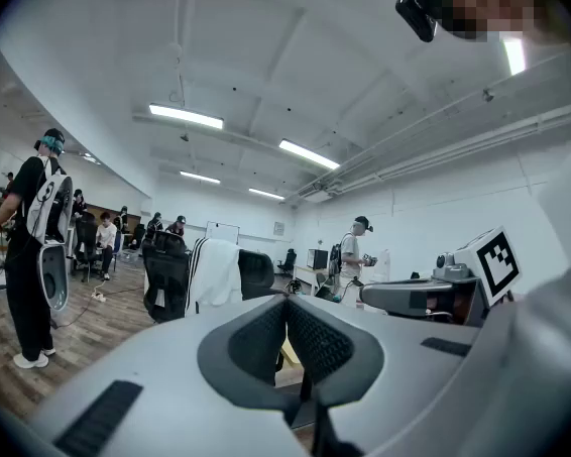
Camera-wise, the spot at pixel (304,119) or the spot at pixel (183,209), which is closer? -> the spot at pixel (304,119)
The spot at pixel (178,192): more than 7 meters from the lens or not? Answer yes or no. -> no
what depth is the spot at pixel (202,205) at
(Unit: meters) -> ~5.30 meters
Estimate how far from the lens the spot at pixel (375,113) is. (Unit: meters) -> ~2.27 meters
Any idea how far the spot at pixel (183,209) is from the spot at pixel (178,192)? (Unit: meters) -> ~0.70 meters
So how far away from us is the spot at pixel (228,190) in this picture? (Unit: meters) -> ~5.70 meters
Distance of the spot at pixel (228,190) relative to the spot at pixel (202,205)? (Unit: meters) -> ~1.18 meters
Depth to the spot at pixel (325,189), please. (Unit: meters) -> ~4.33 meters
